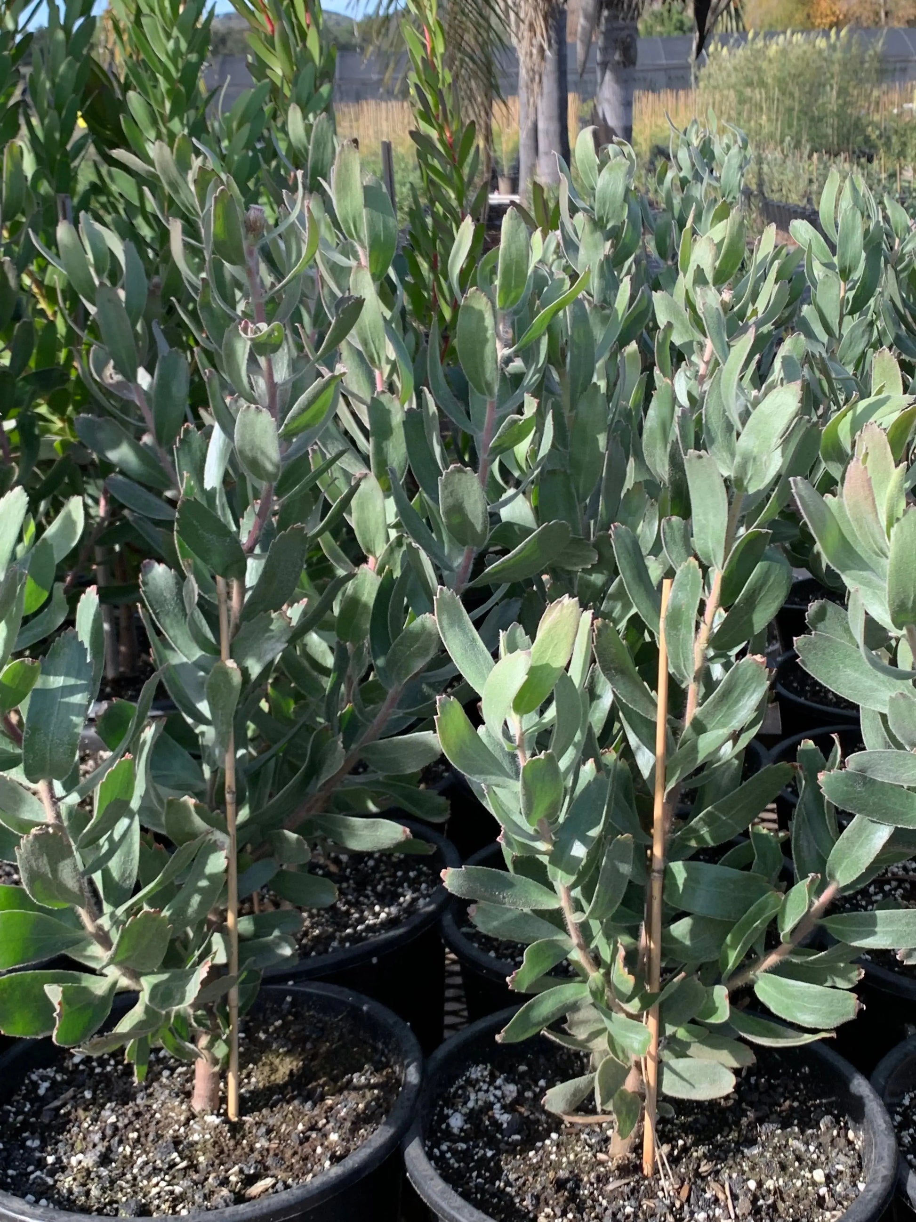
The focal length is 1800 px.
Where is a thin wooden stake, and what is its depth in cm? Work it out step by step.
Position in the image: (657, 890)
Opposite edges: (647, 1173), (667, 577)
Size in pixels = √((667 − 647)² + (1173 − 577)²) = 596 px
Actual size ≈ 30.8 cm
Distance from the camera = focal length × actual size ÷ size in pixels = 1800 × 30.8 ÷ 596 = 93.0 cm
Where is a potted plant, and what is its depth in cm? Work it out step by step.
Position in the image: (649, 810)
Opposite edges: (619, 1199), (722, 224)
Size in pixels = √((722 − 619)² + (1199 − 224)²) = 980 px
Actual size ≈ 51.3 cm
Distance from the camera = focal length × actual size ÷ size in pixels = 1800 × 51.3 ÷ 980 = 94.2 cm
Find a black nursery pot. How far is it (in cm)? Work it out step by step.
Position in the image: (396, 958)
Opposite edges: (376, 1000), (452, 846)
Size in pixels = √((452 − 376)² + (1000 − 846)²) = 172 px
Actual size ≈ 11.2 cm
Distance from the camera = focal length × actual size ÷ size in pixels = 1800 × 11.2 ÷ 172 = 117.2 cm
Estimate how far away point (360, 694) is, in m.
1.043
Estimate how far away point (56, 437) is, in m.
1.486
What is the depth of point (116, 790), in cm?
86.6
